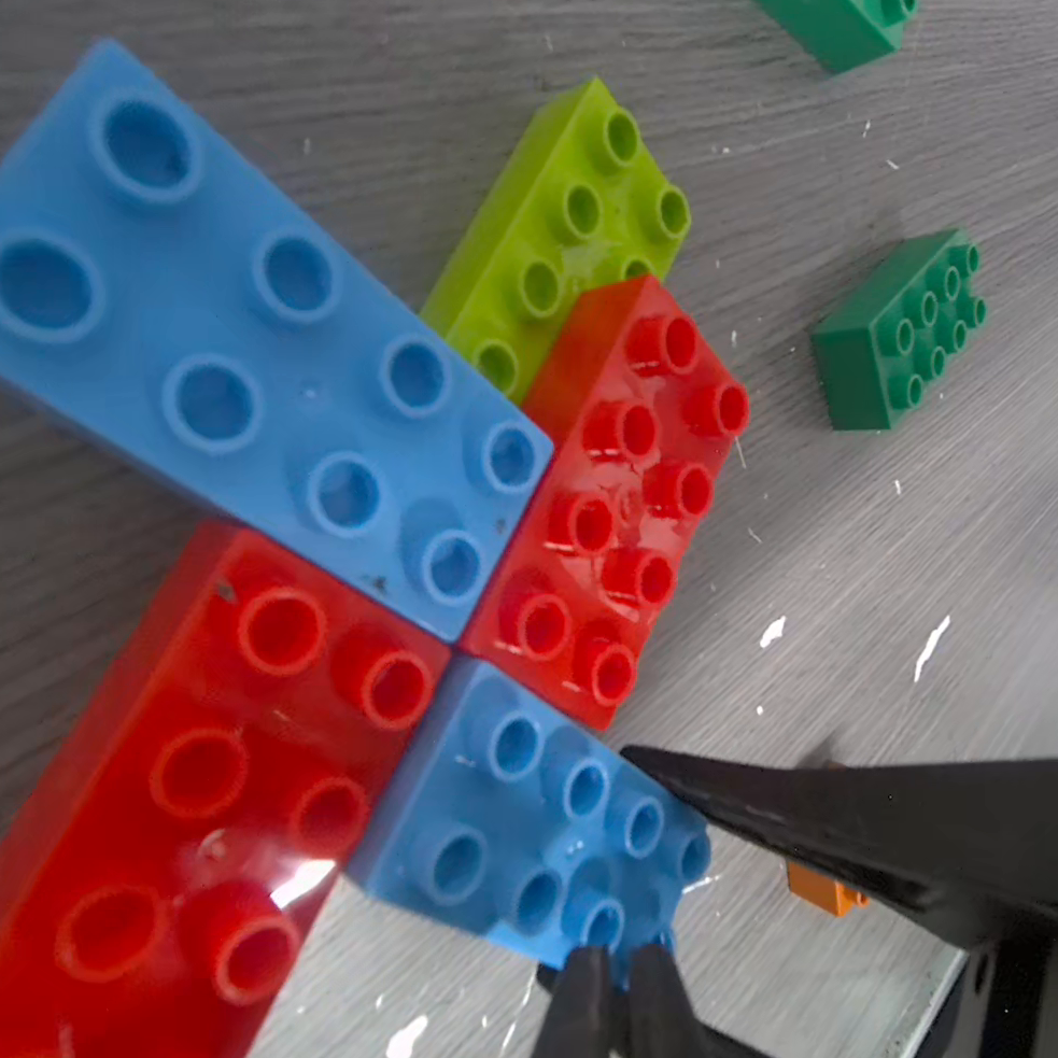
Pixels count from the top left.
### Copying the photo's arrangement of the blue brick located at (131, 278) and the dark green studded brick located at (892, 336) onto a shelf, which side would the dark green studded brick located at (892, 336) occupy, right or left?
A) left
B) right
B) right

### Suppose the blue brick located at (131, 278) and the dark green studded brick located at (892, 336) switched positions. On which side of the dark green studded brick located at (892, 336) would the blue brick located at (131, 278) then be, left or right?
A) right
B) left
A) right

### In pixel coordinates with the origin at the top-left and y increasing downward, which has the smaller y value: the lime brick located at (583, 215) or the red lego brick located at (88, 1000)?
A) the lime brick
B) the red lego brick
A) the lime brick

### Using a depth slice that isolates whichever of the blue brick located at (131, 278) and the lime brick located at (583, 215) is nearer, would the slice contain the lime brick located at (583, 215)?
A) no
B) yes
A) no

